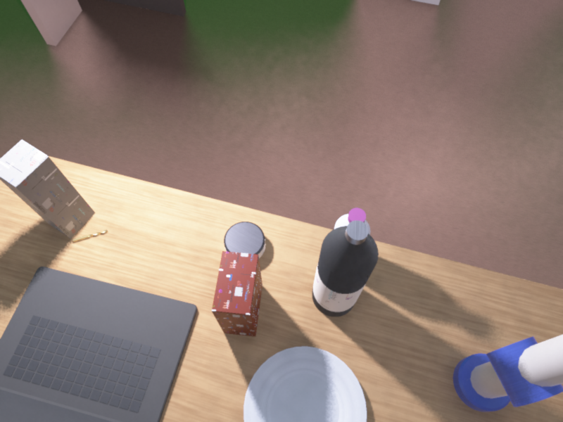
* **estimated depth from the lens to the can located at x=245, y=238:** 89.8 cm.
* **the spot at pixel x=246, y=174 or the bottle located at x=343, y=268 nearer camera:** The bottle located at x=343, y=268.
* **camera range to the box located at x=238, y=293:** 70.8 cm.
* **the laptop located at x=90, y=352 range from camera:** 81.8 cm.
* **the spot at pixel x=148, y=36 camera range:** 211.0 cm.
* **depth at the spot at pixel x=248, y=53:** 205.8 cm.
